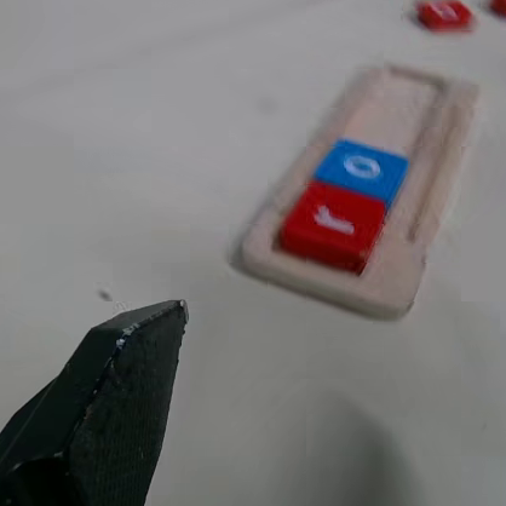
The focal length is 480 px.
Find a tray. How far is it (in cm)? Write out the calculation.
Location: (426, 220)
Endpoints: (296, 158), (444, 209)
Span in pixels = sqrt((444 - 296)**2 + (209 - 158)**2) = 157 px
Physical span ~ 6.2 cm
Depth = focal length * physical span / span in pixels = 480 * 6.2 / 157 = 19.0 cm
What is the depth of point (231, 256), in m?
0.162
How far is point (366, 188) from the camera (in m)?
0.170
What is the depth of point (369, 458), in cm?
11.6
